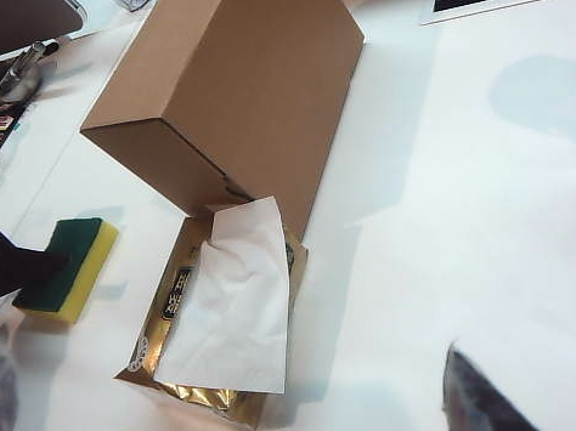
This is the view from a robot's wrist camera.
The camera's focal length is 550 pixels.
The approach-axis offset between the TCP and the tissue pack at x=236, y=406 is 15.3 cm.
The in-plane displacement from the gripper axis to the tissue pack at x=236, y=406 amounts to 2.4 cm left and 24.9 cm down.
